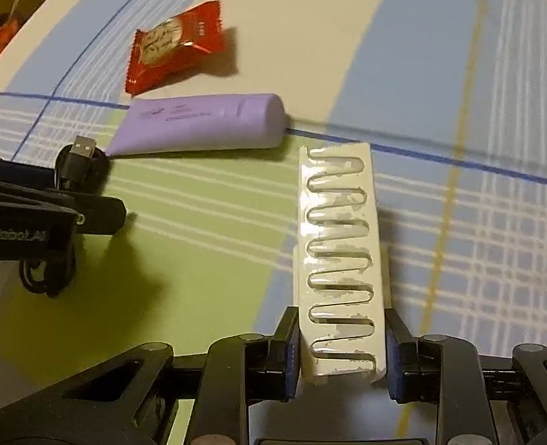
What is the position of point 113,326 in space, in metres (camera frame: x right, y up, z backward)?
(-0.077, -0.048, -0.195)

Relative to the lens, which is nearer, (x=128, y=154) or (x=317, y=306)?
(x=317, y=306)

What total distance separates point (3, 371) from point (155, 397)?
6.98 inches

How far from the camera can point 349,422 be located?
0.508 ft

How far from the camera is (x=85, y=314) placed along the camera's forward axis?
20.1cm

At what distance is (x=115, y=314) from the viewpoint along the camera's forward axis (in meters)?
0.198

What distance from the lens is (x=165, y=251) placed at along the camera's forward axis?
20.9 cm

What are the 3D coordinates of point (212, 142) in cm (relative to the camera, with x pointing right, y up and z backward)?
(-3.1, 4.0, -22.0)

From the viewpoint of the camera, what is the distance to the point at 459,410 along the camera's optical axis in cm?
6.4

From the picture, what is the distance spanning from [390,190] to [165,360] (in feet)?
0.464

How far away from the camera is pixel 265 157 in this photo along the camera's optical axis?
22.2 cm

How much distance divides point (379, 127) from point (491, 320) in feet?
0.363

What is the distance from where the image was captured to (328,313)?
125 millimetres

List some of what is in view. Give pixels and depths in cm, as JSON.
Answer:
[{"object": "white strip", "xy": [339, 253], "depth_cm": 13.3}]

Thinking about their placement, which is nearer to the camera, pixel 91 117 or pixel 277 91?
pixel 277 91

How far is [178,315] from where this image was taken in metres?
0.191

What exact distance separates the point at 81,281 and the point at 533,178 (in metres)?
0.231

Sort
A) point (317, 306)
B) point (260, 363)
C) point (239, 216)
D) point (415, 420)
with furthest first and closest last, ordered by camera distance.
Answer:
1. point (239, 216)
2. point (415, 420)
3. point (317, 306)
4. point (260, 363)
